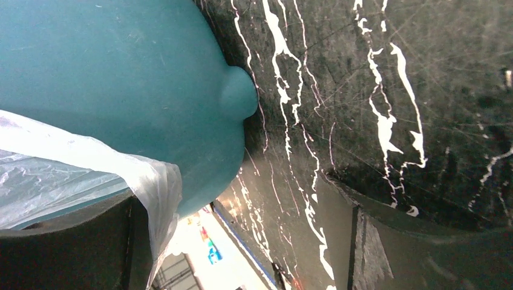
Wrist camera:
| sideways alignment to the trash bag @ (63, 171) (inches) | left 3.5 |
